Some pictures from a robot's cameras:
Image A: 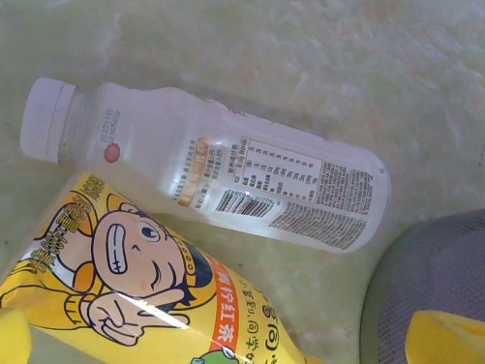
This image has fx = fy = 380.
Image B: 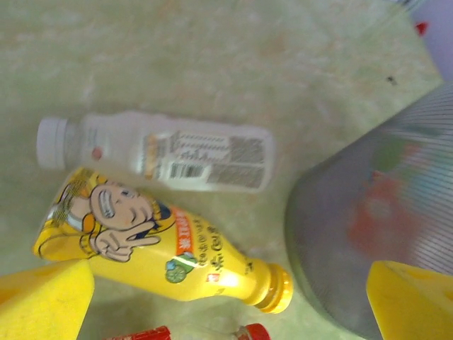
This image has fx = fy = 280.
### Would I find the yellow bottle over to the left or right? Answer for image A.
Left.

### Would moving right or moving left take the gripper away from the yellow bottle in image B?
Right.

